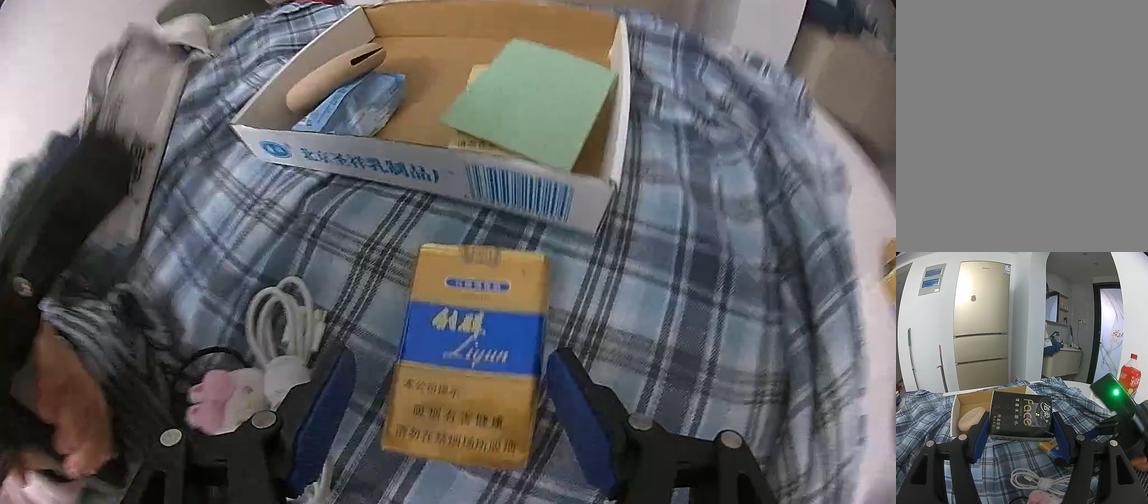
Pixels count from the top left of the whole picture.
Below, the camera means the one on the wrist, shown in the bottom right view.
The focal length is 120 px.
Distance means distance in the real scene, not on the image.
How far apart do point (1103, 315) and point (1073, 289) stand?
870 millimetres

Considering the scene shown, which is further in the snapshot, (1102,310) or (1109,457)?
(1102,310)

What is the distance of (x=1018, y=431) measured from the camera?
10.0 cm

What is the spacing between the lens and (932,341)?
113.6cm

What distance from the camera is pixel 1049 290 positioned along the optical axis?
164.5cm

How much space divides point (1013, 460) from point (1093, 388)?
0.179 metres

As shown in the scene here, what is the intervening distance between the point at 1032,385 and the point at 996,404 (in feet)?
1.178

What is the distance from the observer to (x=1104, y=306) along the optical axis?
1.342 m

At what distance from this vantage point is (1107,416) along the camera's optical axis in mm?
253

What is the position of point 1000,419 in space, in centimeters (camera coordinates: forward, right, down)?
(10.5, -2.0, 3.8)

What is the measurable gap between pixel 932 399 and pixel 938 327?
129.4 cm

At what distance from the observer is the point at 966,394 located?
0.334m

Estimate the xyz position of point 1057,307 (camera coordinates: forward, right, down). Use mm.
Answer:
(1784, 620, -1242)

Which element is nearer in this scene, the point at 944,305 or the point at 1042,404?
the point at 1042,404

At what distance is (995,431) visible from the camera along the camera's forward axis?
98 millimetres

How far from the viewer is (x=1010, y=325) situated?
1.590 meters

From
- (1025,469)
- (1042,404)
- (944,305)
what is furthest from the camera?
(944,305)
